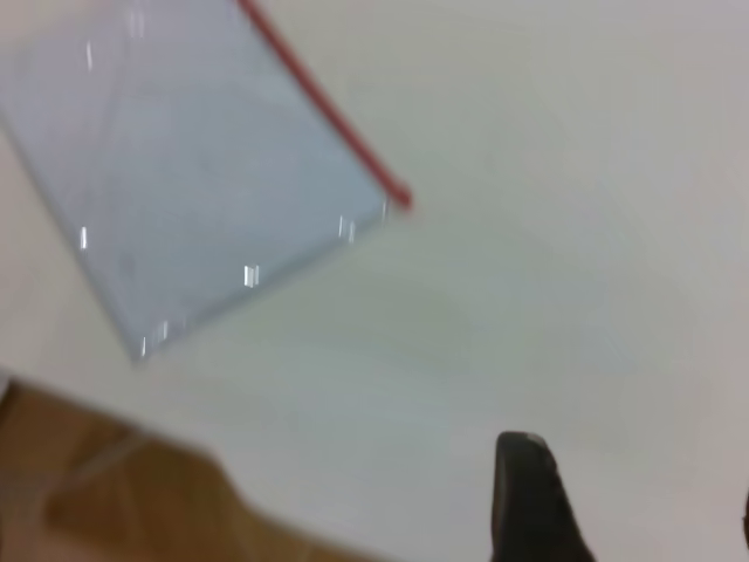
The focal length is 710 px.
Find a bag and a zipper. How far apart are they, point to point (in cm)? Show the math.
Bag: pixel (187, 164), depth ≈ 56.4 cm
Zipper: pixel (315, 98), depth ≈ 59.6 cm
Gap in the image plane ≈ 11.5 cm
Depth gap = 59.6 - 56.4 = 3.2 cm
Total distance = √(gap in the image plane² + depth gap²) = √(11.5² + 3.2²) = 11.9 cm
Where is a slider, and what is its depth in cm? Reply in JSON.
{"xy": [400, 201], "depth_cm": 55.7}
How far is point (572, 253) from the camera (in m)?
0.54
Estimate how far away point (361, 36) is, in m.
0.62
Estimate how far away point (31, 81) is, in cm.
59.8
